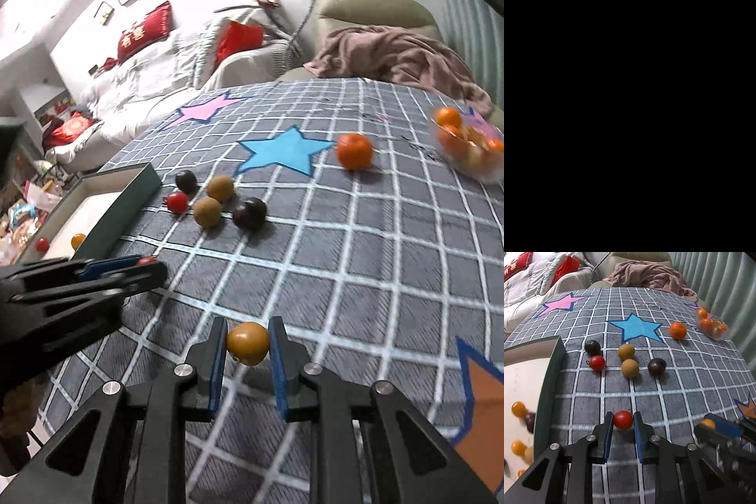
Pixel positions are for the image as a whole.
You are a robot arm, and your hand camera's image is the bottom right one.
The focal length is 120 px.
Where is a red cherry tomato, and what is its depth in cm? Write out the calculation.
Pixel: (622, 420)
Edges: (621, 410), (625, 430)
Span in pixels = sqrt((625 - 621)**2 + (430 - 410)**2) = 20 px
True span ~ 2.0 cm
Depth = focal length * true span / span in pixels = 120 * 2.0 / 20 = 12.0 cm
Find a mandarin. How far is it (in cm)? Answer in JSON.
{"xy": [677, 330], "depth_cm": 20.9}
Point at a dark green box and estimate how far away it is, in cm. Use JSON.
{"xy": [549, 376], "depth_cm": 13.4}
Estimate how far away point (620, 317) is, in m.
0.26
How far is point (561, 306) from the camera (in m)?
0.31
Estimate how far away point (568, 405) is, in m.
0.14
